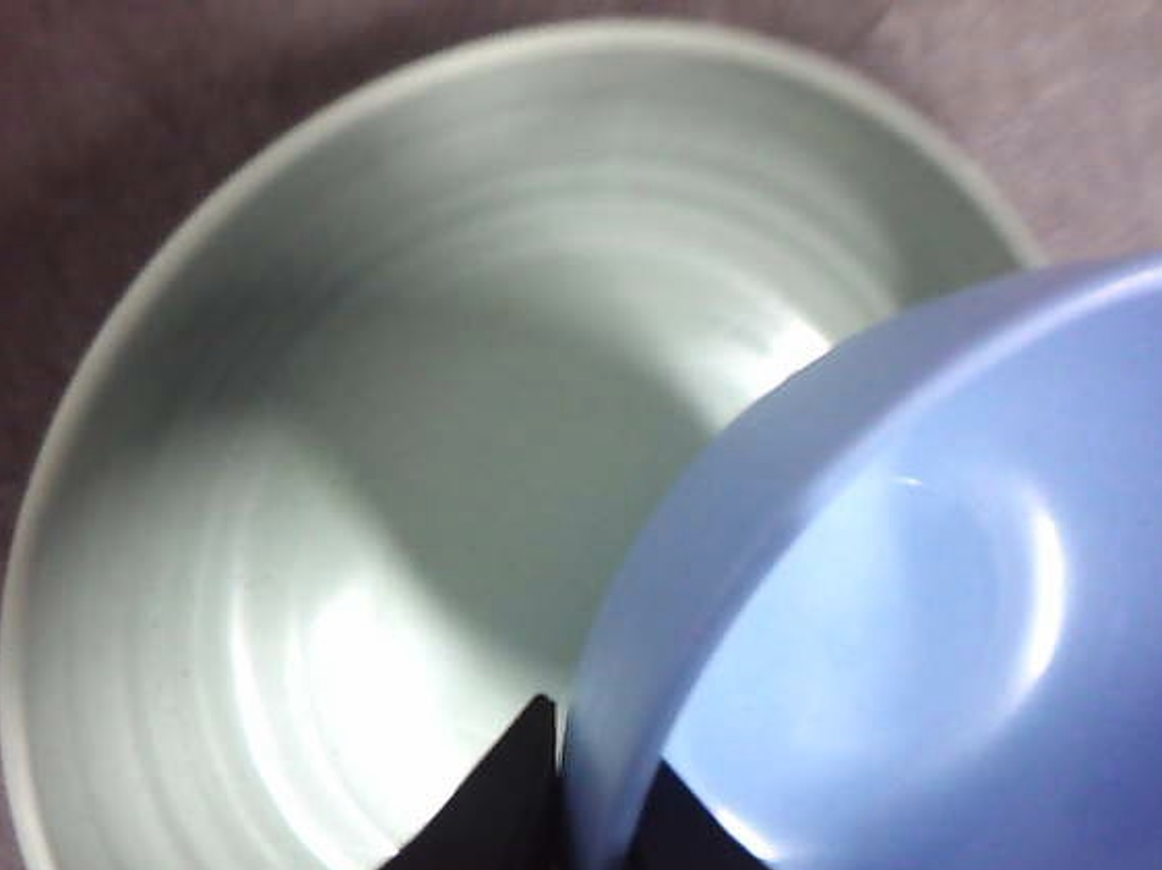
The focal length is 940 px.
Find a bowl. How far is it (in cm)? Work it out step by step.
Pixel: (367, 439)
Endpoints: (10, 801), (803, 54)
Span in the image = sqrt((803 - 10)^2 + (801 - 54)^2) = 1089 px
Physical span: about 16.7 cm
Depth = focal length * physical span / span in the image = 940 * 16.7 / 1089 = 14.4 cm
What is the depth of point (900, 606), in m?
0.151
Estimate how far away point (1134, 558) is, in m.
0.148
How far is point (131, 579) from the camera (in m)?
0.140
